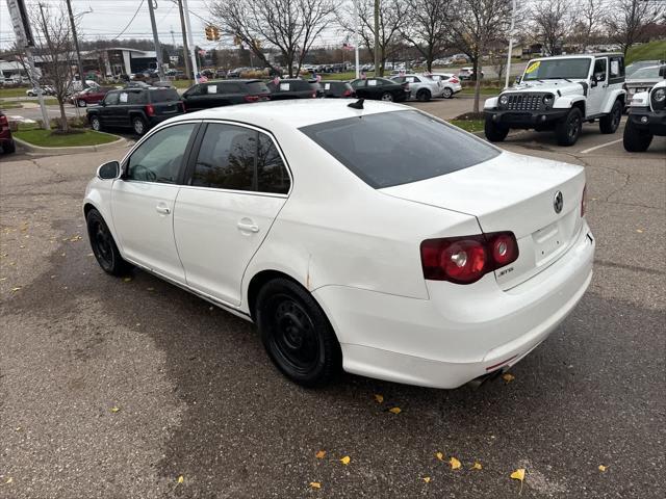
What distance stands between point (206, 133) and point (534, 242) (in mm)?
2196

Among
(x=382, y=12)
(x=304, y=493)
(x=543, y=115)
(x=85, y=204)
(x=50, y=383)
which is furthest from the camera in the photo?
(x=382, y=12)

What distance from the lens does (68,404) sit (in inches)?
120

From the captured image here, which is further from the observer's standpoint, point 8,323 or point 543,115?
point 543,115

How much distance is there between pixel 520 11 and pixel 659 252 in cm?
2527

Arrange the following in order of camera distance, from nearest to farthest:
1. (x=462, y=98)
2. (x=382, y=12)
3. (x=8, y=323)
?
(x=8, y=323) < (x=462, y=98) < (x=382, y=12)

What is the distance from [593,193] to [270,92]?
13.5 metres

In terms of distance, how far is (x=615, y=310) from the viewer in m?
3.86

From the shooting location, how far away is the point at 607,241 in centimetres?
530

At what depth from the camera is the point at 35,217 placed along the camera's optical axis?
747 cm

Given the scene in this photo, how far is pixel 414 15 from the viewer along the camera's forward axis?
124 ft

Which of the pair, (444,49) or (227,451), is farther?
(444,49)

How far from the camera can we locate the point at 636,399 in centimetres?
284

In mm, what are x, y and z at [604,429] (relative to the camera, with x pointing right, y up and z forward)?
(1384, -922, 2629)

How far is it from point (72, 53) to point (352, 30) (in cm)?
2807

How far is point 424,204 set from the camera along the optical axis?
233 cm

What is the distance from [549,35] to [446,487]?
107 ft

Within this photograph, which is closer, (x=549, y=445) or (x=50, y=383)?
(x=549, y=445)

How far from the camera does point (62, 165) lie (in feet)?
39.1

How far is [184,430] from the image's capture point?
2771mm

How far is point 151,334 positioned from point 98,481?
149cm

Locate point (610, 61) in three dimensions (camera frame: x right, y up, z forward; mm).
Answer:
(6591, 4464, 12234)

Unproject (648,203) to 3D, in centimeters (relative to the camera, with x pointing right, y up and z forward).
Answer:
(406, 60, 662)
